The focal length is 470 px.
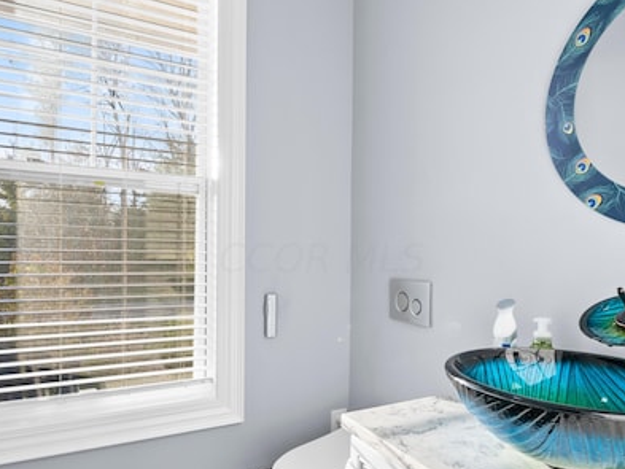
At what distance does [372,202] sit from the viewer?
191cm

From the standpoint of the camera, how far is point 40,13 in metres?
1.59

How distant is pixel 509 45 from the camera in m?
1.34

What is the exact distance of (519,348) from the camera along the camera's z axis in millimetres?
962

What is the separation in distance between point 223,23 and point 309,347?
4.32 feet

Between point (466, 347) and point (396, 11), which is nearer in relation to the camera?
point (466, 347)

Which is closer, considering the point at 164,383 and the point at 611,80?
the point at 611,80

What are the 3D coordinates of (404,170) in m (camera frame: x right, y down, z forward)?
(0.34, -0.23, 1.73)

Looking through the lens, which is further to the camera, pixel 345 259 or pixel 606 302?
pixel 345 259

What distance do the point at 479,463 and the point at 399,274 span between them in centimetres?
103

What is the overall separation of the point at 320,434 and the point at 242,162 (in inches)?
46.6

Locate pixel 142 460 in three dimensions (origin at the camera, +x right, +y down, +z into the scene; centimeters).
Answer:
(-61, 81, 166)

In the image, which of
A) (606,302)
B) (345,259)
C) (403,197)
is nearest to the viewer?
(606,302)

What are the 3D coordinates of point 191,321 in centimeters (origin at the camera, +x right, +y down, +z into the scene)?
(-46, 34, 181)

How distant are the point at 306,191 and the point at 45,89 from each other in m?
0.98

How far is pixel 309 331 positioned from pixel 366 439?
1093mm

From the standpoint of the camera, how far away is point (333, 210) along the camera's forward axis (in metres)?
2.02

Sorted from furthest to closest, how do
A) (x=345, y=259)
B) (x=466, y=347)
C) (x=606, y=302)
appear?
(x=345, y=259) → (x=466, y=347) → (x=606, y=302)

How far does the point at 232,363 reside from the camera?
1.79 m

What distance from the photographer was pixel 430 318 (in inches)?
62.3

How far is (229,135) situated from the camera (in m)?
1.81

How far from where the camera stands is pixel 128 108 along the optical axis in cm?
172

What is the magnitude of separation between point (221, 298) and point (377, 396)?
28.7 inches
